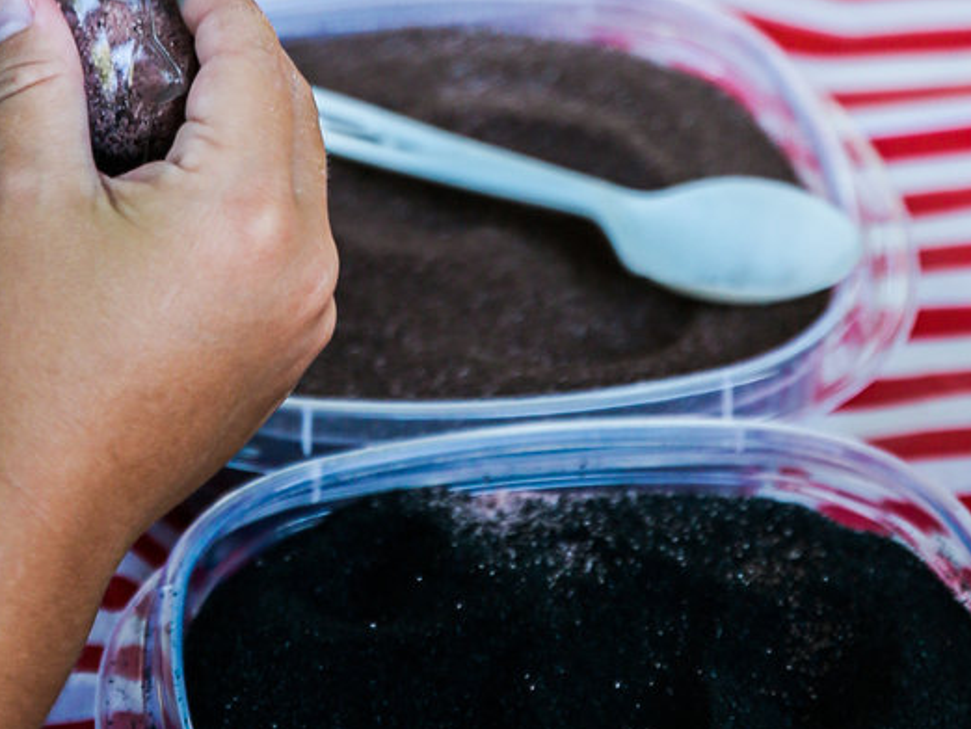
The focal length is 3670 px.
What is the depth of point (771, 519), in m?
0.620
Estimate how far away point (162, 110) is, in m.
0.599
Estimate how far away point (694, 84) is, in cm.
72.8
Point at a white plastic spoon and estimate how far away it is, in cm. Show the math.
Position in the image: (633, 220)
Opposite edges: (326, 125), (849, 266)
Size in the image = sqrt((849 - 326)^2 + (266 - 125)^2) = 542 px
Actual size ≈ 10.0 cm
Depth = focal length * actual size / size in the image = 3670 * 10.0 / 542 = 67.7 cm
